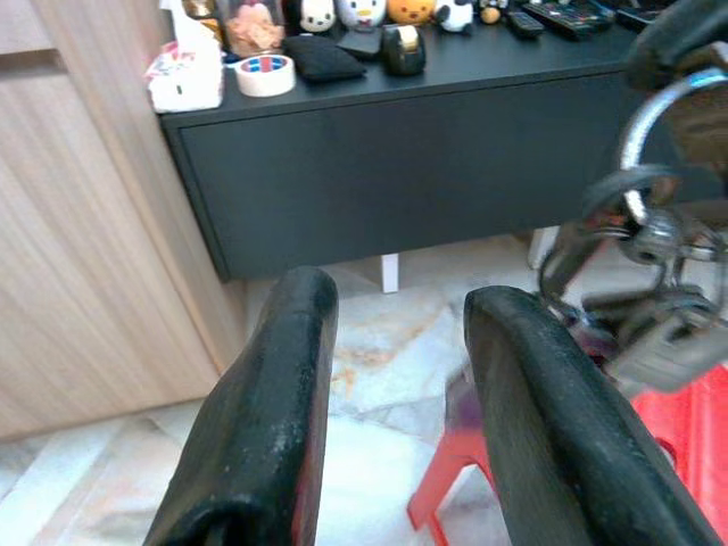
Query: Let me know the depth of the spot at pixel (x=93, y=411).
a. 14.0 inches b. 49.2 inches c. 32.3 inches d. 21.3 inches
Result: c. 32.3 inches
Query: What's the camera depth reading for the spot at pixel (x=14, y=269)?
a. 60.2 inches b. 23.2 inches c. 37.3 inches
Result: b. 23.2 inches
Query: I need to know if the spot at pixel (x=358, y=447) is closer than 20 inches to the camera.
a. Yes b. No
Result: b. No
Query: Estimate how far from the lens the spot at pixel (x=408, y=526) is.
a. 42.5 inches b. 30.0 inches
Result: b. 30.0 inches
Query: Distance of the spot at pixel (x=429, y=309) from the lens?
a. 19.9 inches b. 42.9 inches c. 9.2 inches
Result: b. 42.9 inches
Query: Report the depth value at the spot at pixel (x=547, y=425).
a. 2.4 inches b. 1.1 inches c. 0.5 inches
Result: a. 2.4 inches
